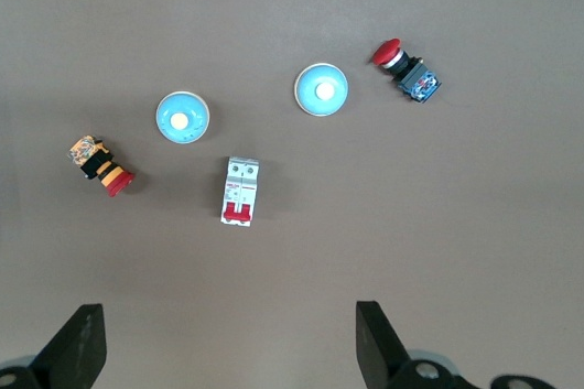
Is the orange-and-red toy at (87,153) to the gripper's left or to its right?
That's left.
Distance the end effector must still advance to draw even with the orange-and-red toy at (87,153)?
35.0 centimeters or so.
